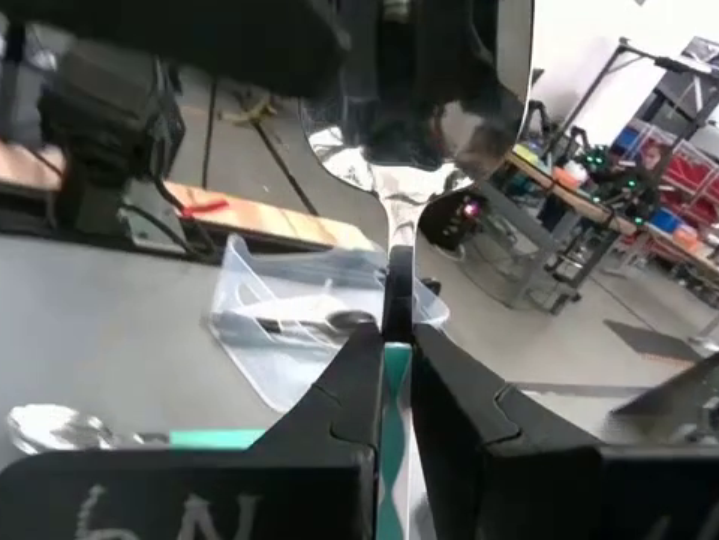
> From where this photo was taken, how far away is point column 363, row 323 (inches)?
It's 20.4in away.
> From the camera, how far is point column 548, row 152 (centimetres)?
About 383.3cm from the camera.
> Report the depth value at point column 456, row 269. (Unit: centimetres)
Roughly 345.4cm from the viewpoint.
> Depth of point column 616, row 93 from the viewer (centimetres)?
Maybe 453.7cm.
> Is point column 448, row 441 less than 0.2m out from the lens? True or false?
True.
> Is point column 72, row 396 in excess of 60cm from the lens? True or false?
False.
